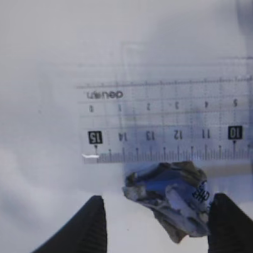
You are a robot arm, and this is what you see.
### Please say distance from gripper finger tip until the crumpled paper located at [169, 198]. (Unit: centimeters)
0.7 centimeters

